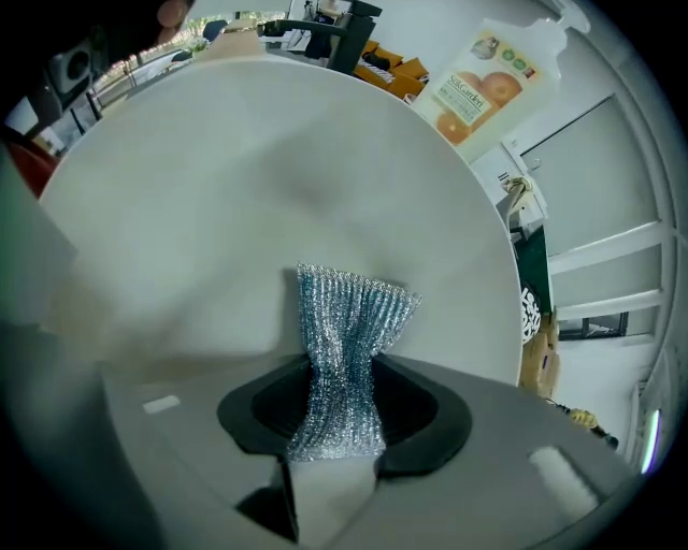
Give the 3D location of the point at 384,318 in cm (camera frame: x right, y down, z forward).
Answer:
(2.6, 2.8, 10.1)

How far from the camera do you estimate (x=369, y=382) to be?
0.09m

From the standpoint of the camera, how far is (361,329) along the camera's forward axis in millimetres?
100

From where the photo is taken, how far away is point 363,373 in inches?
3.71

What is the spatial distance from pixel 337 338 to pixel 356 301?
0.03 metres

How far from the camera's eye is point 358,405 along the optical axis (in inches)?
3.48

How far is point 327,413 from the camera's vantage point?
8.5cm

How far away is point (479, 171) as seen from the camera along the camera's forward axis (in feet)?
4.68

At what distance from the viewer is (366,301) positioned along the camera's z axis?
0.10 meters

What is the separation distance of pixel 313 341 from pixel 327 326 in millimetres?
13

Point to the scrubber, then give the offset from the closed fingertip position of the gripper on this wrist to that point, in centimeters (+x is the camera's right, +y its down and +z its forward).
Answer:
[347, 344], offset (0.9, -1.0, -0.9)

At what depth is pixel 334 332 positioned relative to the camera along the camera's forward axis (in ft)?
0.32

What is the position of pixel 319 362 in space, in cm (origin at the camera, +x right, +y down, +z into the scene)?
(-1.5, 5.4, 9.3)
